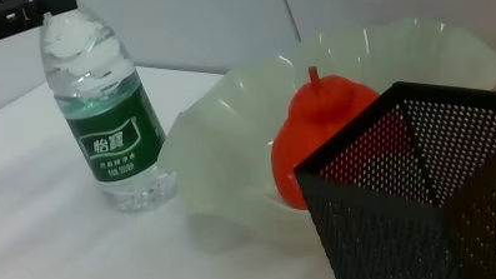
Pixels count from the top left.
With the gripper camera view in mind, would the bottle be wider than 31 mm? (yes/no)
yes
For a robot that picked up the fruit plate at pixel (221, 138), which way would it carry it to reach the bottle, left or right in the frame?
left
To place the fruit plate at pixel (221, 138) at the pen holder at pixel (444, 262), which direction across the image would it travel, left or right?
right
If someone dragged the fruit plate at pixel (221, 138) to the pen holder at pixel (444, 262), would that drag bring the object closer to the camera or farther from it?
closer
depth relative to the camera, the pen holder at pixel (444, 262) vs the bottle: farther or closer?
closer
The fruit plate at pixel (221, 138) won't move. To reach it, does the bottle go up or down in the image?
down
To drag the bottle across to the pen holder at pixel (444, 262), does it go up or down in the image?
down
